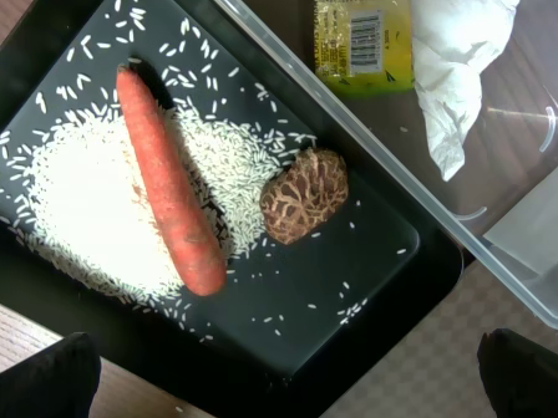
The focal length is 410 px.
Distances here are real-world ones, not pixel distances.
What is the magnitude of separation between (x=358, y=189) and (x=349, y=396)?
0.179 metres

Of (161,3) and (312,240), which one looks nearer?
(161,3)

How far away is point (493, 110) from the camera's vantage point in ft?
0.865

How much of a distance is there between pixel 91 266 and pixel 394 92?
21.3cm

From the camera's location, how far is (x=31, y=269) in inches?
9.66

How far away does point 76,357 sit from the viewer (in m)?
0.088

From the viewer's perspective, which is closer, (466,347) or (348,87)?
(348,87)

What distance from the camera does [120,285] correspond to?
0.864 feet

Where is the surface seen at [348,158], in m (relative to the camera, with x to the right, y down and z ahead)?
(0.044, -0.032, 0.255)

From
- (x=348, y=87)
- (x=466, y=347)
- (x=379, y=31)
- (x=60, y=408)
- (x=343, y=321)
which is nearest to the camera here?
(x=60, y=408)

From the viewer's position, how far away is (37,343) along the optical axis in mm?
274

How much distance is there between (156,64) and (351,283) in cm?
19.2

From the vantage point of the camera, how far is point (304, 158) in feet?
0.785

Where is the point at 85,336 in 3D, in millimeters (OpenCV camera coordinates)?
(-44, 29, 93)

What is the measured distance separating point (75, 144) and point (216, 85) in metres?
0.086

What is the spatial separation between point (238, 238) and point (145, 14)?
0.139 m

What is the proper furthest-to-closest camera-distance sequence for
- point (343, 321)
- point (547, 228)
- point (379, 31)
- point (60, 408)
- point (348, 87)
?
1. point (343, 321)
2. point (547, 228)
3. point (348, 87)
4. point (379, 31)
5. point (60, 408)

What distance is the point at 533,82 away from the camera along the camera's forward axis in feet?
0.856

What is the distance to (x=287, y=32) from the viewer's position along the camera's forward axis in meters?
0.227

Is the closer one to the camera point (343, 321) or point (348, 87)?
point (348, 87)

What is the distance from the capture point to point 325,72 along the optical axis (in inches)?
8.71

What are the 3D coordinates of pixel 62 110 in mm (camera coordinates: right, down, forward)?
(-118, -54, 223)
